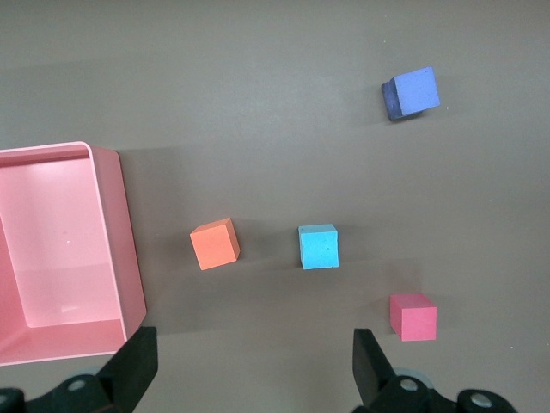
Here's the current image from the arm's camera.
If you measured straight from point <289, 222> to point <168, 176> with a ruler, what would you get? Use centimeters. 22.2 cm
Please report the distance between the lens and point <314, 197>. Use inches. 22.7 in
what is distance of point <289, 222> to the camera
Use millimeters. 583 mm
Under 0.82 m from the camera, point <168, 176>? yes
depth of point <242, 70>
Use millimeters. 542 mm
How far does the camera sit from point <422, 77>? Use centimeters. 48.7 cm
